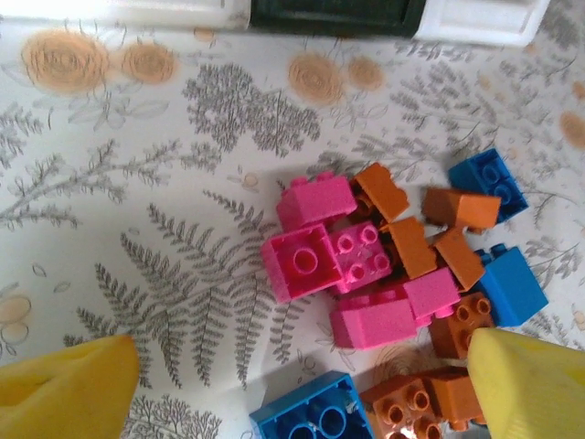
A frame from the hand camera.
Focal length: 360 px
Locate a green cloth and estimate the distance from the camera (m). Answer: I can't answer that: there isn't a green cloth in the photo.
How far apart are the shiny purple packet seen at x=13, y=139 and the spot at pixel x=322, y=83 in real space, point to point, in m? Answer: This image doesn't seem to have a shiny purple packet in it.
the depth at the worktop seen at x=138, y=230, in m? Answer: Approximately 0.177 metres.
